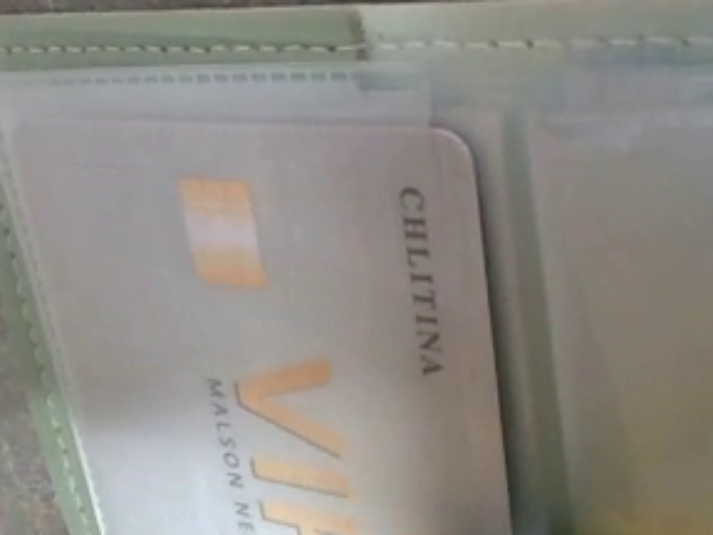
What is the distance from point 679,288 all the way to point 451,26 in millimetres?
28

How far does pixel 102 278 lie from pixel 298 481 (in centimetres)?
3.1

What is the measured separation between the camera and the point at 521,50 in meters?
0.074

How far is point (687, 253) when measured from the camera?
0.070 metres

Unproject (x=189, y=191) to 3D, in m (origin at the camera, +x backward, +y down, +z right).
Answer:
(-0.097, -0.007, -0.016)

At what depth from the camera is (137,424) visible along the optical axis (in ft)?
0.376

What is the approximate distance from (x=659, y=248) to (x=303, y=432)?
0.143 feet

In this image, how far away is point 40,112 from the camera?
0.107 m

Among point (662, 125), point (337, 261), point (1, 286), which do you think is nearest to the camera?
point (662, 125)

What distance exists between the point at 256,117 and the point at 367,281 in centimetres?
1.8

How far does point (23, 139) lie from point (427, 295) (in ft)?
0.170

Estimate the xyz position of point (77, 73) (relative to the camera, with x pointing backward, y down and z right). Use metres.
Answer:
(-0.103, -0.020, -0.028)

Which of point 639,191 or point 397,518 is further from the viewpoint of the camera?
point 397,518

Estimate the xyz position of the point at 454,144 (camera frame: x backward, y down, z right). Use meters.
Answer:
(-0.078, -0.010, 0.008)

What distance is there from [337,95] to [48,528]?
99 millimetres

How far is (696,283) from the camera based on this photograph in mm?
70

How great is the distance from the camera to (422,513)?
0.311ft

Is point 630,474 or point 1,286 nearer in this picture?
point 630,474

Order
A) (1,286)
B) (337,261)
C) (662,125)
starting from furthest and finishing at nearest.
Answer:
(1,286) > (337,261) > (662,125)

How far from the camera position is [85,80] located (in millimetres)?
102

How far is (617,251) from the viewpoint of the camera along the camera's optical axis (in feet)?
0.240

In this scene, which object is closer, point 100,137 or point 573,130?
point 573,130

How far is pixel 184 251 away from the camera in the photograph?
0.100 metres
